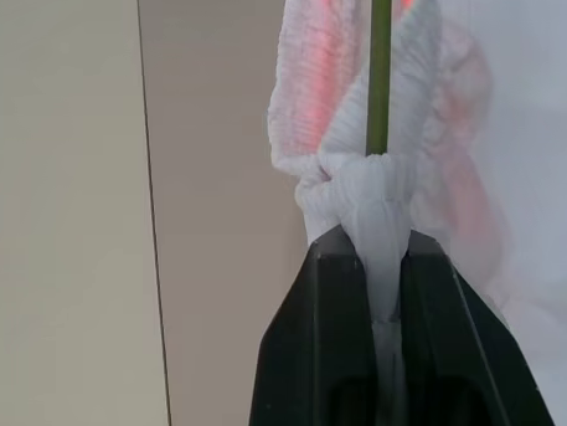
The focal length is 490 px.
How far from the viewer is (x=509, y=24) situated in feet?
0.787

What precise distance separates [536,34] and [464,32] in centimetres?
3.5

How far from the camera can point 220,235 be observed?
0.276 m

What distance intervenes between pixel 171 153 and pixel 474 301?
0.261 meters

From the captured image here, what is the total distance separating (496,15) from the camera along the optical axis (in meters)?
0.244

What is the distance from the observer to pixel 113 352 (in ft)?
0.932

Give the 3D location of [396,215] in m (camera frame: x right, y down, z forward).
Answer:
(0.018, 0.000, 0.075)

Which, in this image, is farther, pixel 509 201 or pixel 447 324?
pixel 509 201

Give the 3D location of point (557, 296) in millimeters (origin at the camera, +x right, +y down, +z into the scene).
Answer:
(114, 35, 195)

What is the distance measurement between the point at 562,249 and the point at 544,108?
68 mm

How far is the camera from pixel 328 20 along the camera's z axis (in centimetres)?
12.9

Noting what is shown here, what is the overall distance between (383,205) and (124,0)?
1.146 ft

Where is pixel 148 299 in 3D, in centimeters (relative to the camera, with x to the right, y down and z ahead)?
(-7.7, 5.0, 28.4)

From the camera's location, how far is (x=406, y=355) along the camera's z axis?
0.226 feet

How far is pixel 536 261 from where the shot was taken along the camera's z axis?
203 millimetres

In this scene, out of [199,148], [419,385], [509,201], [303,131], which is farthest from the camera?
[199,148]

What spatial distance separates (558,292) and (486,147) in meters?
0.074

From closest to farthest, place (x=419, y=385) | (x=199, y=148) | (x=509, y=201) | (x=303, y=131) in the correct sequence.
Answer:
(x=419, y=385), (x=303, y=131), (x=509, y=201), (x=199, y=148)

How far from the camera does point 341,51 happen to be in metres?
0.124

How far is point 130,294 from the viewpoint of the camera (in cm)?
29.0

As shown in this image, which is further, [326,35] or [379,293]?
[326,35]

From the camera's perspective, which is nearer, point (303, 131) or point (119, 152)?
point (303, 131)

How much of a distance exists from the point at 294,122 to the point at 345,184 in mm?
50
